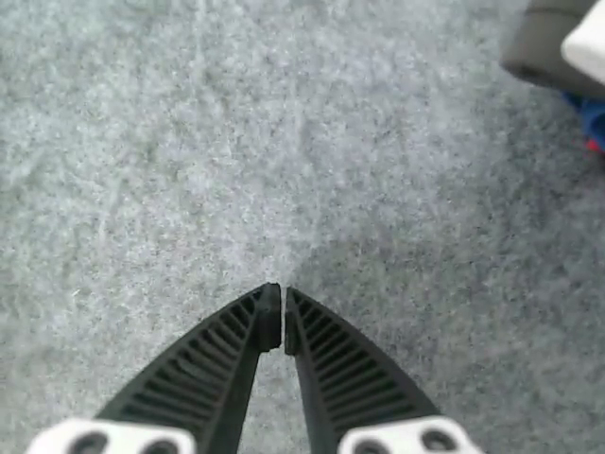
### Compute the depth of the spot at <492, 71> in camera coordinates.
13.4 cm

### farther from camera: the spot at <365, 381> or the spot at <272, 382>?
The spot at <272, 382>

### Where along the depth axis is the spot at <20, 371>, counting from the camera?
15.1 cm

### Please tell me the depth of the spot at <220, 32> as seen from the camera.
14.8 cm

### So how far is the spot at <415, 164> from the spot at <365, 381>?
7.2 cm

